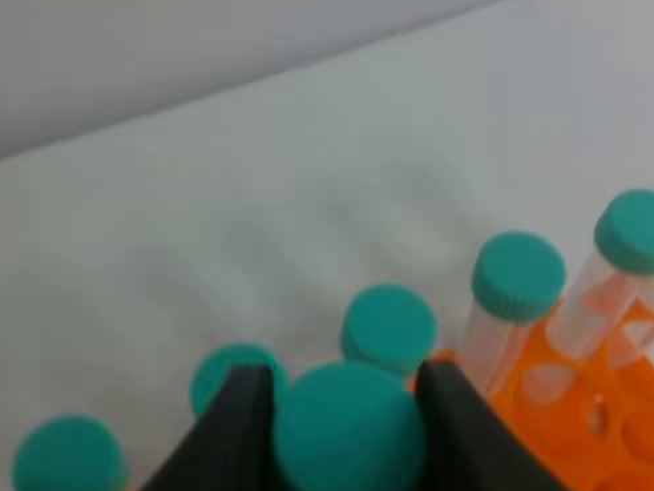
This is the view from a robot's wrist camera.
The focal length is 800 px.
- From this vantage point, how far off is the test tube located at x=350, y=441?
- The depth is 4.0 in.
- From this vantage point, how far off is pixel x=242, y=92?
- The depth is 14.7 in.
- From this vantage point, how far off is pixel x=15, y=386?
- The depth is 11.2 in.
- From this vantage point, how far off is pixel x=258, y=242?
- The depth is 12.8 in.
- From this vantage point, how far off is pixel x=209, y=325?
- The depth is 11.9 in.
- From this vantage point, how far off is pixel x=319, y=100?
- The depth is 14.7 in.
